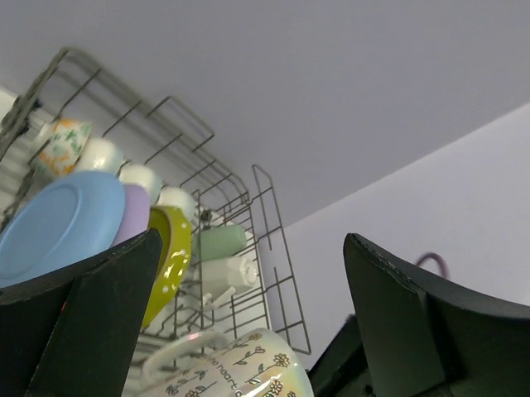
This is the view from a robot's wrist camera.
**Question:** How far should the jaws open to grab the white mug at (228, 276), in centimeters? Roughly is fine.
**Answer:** Approx. 8 cm.

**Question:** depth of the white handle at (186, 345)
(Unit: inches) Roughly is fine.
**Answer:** Approx. 12 in.

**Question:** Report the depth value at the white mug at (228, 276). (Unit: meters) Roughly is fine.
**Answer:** Approx. 0.63 m.

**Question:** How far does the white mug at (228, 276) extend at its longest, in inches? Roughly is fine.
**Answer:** Approx. 5 in.

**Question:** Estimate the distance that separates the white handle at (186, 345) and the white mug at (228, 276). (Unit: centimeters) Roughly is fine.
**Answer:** Approx. 33 cm.

